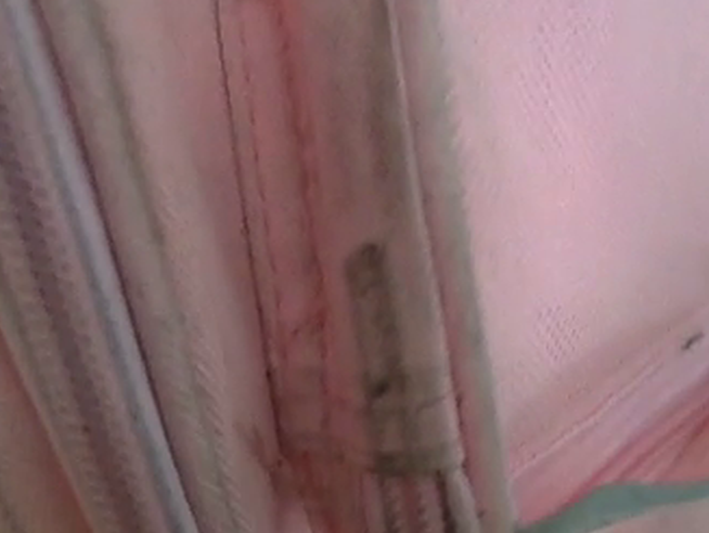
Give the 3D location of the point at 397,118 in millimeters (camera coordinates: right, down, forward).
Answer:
(4, -14, 81)

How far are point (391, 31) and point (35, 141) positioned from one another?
3.5 cm

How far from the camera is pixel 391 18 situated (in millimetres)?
82

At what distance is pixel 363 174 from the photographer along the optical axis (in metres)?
0.082

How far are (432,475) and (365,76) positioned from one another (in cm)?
3.9

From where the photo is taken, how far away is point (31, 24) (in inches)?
2.54

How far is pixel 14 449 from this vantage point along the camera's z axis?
0.079 meters

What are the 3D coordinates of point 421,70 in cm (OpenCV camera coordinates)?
(0.6, -1.8, 8.2)

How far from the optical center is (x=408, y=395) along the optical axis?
0.083 m

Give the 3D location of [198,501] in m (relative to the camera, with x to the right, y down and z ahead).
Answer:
(-0.015, 0.022, 0.077)

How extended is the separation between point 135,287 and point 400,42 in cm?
3.3

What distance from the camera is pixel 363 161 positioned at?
0.082m

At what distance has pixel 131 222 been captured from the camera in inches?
2.84

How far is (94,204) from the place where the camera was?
69mm

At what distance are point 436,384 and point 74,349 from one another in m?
0.034

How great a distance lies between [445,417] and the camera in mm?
83
